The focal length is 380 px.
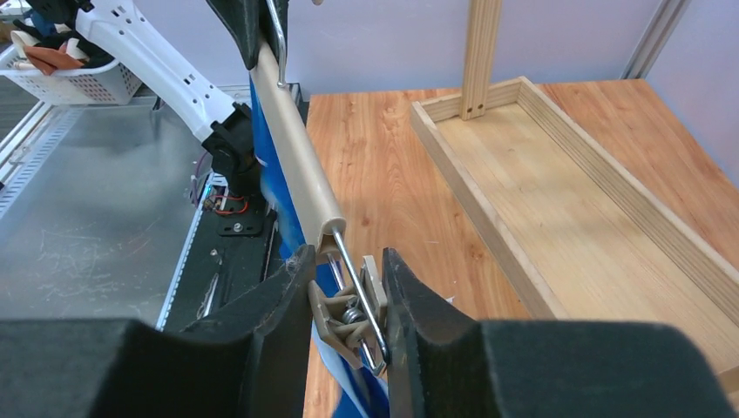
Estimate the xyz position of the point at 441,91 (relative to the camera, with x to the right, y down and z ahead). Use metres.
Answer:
(0.160, -0.244, 0.792)

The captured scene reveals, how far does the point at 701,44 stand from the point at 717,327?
49.4 cm

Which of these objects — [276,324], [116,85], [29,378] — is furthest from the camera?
[116,85]

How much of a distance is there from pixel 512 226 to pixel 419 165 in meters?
0.190

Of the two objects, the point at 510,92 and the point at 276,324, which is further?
the point at 510,92

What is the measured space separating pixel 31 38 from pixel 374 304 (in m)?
0.955

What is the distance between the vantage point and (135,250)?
572 millimetres

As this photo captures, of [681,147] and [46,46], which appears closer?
[681,147]

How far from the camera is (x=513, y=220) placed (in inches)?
22.19

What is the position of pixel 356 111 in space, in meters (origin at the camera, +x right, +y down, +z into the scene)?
(-0.019, -0.195, 0.762)

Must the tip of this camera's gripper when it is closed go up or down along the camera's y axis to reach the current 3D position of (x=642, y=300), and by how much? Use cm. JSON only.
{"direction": "down", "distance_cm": 10.1}

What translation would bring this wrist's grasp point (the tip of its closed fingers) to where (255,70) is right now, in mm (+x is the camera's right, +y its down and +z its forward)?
(-60, -101, 74)

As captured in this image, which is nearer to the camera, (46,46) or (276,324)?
(276,324)

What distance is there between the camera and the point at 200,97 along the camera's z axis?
0.497m

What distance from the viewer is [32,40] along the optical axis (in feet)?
2.358

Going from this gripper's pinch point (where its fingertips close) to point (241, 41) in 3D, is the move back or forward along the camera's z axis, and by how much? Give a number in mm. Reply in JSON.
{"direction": "forward", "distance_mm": 78}

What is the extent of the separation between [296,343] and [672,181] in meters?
0.727

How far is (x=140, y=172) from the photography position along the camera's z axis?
0.680m

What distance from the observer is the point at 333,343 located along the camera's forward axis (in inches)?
4.71

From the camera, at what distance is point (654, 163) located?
62.7cm

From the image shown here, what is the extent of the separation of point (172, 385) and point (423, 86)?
33.71 inches

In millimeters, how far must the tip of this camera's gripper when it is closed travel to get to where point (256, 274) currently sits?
419

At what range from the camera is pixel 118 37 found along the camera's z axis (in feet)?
1.467

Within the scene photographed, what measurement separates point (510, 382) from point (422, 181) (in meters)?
0.608

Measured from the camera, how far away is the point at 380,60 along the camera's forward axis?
786 mm

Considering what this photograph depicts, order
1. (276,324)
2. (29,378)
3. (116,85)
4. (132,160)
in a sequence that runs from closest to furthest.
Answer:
(29,378) → (276,324) → (132,160) → (116,85)

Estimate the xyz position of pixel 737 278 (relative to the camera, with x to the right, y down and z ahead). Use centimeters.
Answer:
(43.8, 8.4, 43.8)
